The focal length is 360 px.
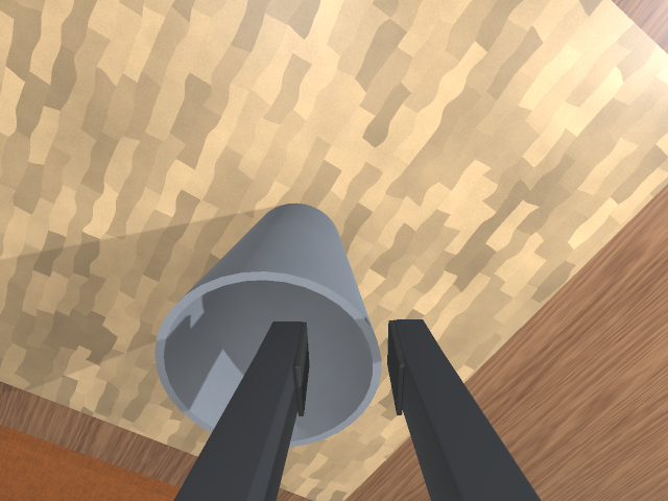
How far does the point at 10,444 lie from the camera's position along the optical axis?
117.1cm

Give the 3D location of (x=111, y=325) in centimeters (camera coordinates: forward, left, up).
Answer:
(25.1, 15.5, -5.2)

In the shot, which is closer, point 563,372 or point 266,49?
point 266,49

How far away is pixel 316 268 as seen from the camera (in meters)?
0.123

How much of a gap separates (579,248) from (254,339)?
20.7cm

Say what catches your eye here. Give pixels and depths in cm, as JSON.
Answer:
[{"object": "cup", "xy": [247, 310], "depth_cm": 19.2}]

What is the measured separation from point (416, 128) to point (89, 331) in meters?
0.256

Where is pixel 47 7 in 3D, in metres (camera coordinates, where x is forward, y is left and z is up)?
(0.174, 0.138, 0.117)

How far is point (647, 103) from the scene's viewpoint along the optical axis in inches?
7.64

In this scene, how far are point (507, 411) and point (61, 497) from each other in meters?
1.668

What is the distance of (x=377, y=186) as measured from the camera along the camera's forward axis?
0.694 ft

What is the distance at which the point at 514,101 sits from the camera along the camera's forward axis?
0.634ft

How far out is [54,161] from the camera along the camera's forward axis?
204mm

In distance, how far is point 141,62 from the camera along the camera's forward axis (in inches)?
7.25

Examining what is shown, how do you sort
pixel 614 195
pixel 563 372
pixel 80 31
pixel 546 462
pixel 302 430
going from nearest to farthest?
1. pixel 302 430
2. pixel 80 31
3. pixel 614 195
4. pixel 563 372
5. pixel 546 462

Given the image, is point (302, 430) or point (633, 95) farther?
point (633, 95)

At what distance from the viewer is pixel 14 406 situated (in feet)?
0.935

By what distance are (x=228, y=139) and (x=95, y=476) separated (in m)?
1.536
